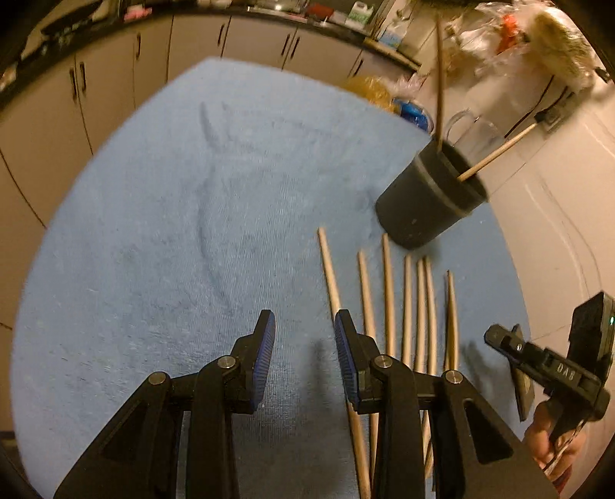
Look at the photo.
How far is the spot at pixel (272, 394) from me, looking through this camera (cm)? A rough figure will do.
approximately 13 cm
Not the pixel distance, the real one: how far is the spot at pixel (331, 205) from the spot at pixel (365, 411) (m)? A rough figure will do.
approximately 0.19 m
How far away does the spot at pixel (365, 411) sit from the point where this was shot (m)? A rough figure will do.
approximately 0.06 m
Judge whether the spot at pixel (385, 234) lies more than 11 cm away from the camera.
yes
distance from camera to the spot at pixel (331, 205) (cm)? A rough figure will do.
approximately 23 cm
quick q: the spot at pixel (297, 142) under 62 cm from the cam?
yes
